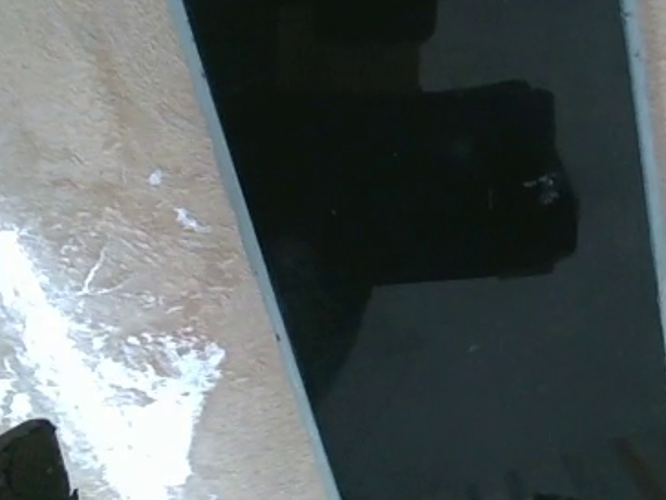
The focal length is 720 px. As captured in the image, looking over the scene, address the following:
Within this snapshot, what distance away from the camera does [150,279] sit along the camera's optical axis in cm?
14.2

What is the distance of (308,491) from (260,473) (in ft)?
0.037

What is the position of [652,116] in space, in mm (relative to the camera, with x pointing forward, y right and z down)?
(130, 61, -25)

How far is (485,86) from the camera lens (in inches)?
4.85

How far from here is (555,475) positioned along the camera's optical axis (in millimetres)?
152

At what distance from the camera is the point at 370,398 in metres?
0.145

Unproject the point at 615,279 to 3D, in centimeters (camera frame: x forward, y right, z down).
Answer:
(13.5, 5.5, 0.6)

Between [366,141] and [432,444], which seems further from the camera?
[432,444]

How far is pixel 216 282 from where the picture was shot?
14.2 cm

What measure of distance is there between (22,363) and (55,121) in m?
0.050

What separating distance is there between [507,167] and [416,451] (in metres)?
0.062

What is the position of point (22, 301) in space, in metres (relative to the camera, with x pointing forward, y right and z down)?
(0.144, -0.060, 0.010)

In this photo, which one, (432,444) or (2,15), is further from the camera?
(432,444)

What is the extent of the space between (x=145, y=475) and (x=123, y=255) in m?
0.050

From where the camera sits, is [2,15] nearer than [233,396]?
Yes

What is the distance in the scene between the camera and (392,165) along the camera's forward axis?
0.130 meters

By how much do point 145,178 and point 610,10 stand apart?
0.089 meters

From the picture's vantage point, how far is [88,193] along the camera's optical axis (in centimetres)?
13.6

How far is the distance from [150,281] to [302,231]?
0.033 m

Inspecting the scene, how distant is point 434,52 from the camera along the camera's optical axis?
0.122 meters

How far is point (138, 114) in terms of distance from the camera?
0.131 meters
